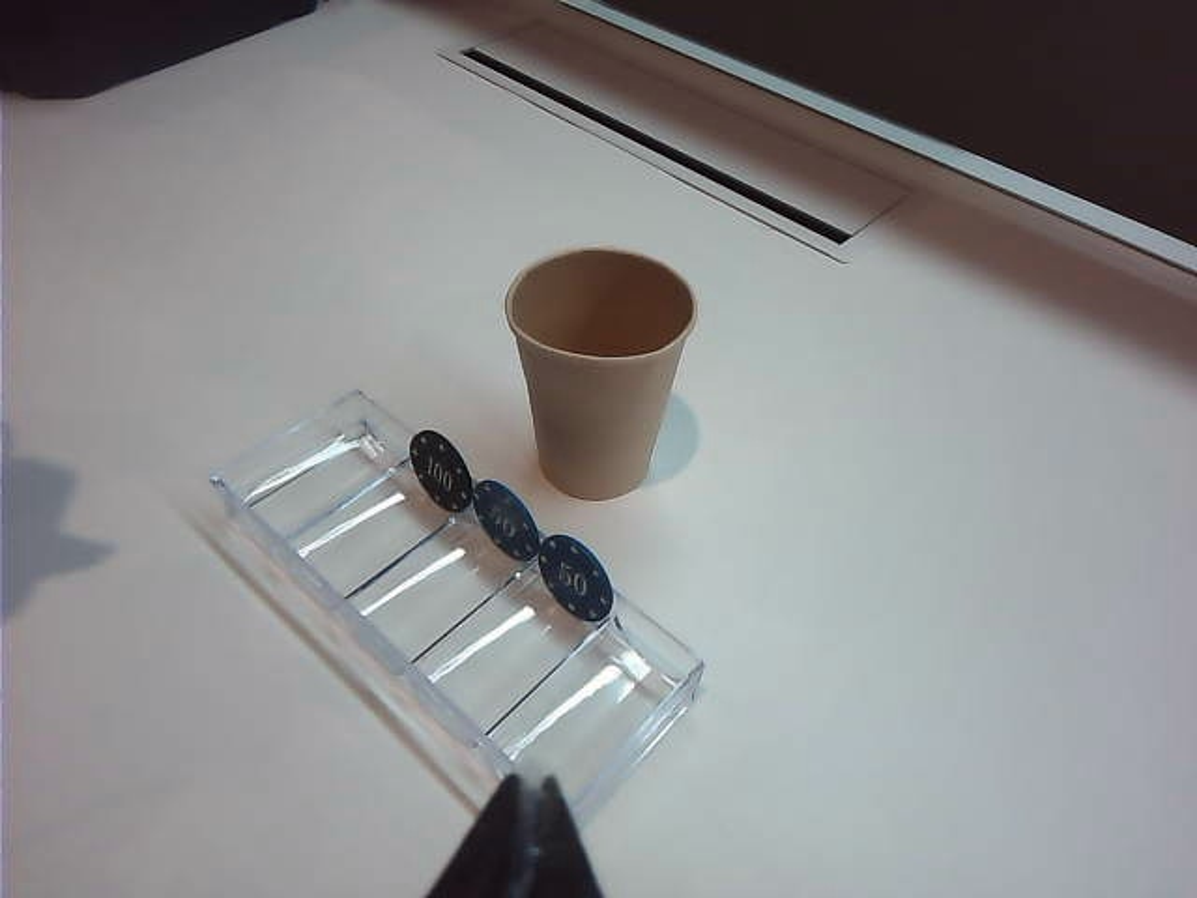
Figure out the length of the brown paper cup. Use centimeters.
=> 10.5
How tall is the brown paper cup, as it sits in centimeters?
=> 9.2
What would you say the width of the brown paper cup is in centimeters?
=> 6.3
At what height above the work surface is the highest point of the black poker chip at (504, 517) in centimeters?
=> 3.8
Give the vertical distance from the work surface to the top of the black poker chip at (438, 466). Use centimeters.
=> 3.8
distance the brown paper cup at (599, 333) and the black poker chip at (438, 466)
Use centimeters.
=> 9.1
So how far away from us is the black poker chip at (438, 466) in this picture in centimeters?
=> 36.4
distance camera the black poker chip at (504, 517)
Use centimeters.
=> 34.7
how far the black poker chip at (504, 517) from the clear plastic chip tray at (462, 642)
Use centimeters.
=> 5.2
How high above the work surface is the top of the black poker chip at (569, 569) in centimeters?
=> 3.8
